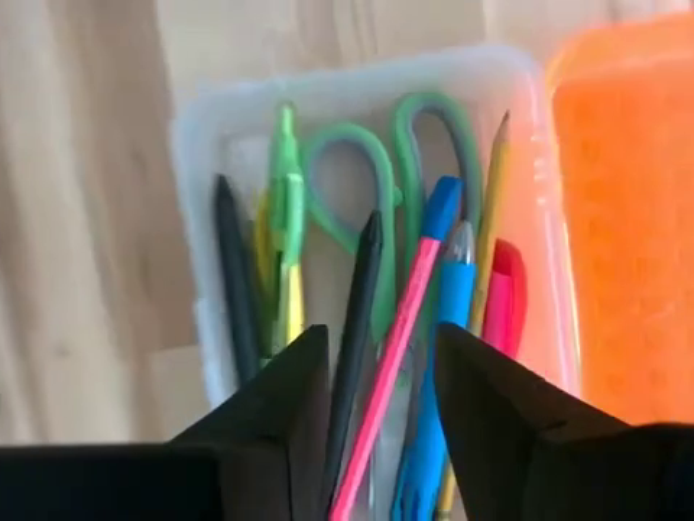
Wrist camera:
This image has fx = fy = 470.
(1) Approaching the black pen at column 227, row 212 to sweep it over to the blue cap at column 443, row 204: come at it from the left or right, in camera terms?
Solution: Left
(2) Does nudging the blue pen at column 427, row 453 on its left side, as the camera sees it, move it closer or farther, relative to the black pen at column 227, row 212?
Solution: Farther
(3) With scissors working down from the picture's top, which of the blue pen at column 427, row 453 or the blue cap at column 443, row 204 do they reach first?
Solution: The blue cap
